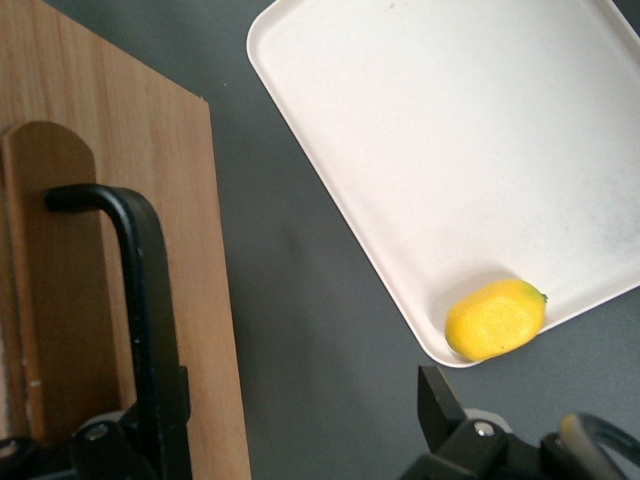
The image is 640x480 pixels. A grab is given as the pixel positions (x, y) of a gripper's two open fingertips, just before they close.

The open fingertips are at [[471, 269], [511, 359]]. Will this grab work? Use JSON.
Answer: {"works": true}

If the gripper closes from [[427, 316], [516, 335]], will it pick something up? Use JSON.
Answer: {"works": false, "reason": "finger_hits_object"}

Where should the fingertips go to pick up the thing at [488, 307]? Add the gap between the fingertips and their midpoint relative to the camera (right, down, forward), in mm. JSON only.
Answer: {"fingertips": [[467, 279], [515, 350]], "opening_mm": 71, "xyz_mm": [140, 62, 322]}

